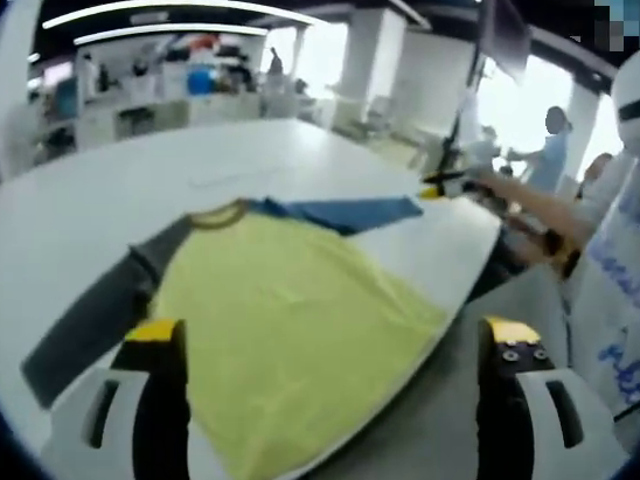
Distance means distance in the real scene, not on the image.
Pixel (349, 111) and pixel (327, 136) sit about 3.06 m from each other.
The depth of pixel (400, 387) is 0.25 m.
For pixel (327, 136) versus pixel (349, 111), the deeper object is pixel (349, 111).
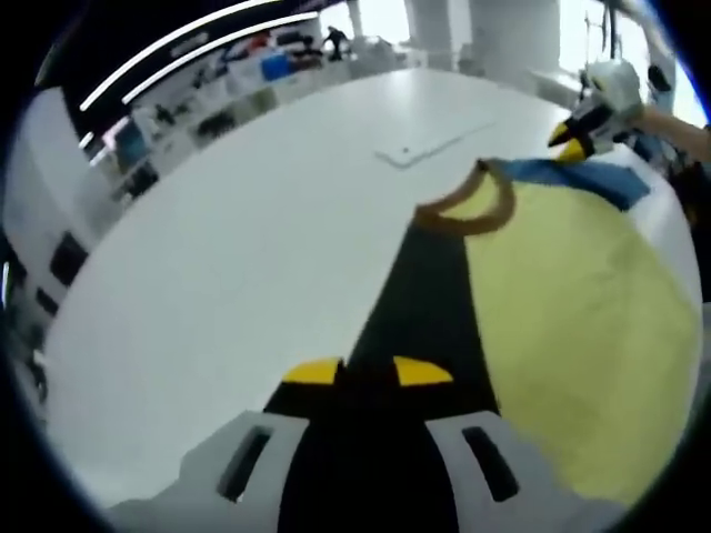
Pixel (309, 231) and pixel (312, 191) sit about 0.07 m from each other.
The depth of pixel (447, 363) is 0.13 m.
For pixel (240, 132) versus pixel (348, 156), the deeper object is pixel (240, 132).
